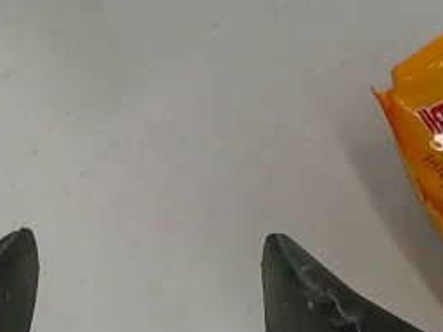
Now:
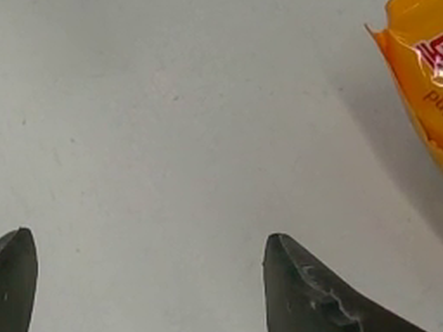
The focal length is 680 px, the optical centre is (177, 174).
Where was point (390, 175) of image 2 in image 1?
[385, 226]
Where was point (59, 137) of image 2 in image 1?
[69, 168]
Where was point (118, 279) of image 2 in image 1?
[121, 310]
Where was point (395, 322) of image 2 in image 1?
on the gripper
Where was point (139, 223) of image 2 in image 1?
[143, 258]
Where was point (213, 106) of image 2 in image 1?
[219, 148]
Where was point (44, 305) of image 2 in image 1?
out of view
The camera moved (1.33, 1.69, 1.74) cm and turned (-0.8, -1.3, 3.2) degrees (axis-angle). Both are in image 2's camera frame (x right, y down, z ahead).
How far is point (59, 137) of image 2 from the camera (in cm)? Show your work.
Match in image 1: (69, 168)
Lens distortion: small
With the camera's turn undone = (69, 168) rotated by (0.8, 1.3, -3.2) degrees = (84, 164)
Parallax in y = 164 - 137 = 27 px
Pixels from centre = 164 - 174 = -10 px
Depth = (focal length · move down - pixels from centre · move ahead) / parallax = (680 · 1.69 - (-10) · 1.74) / 27 = (1149.2 - (-17.4)) / 27 = 1166.6 / 27 = 43.2 cm
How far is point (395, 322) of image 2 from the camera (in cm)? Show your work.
Match in image 1: it moves with the camera, so can't triangulate
Depth ≈ 9.5 cm
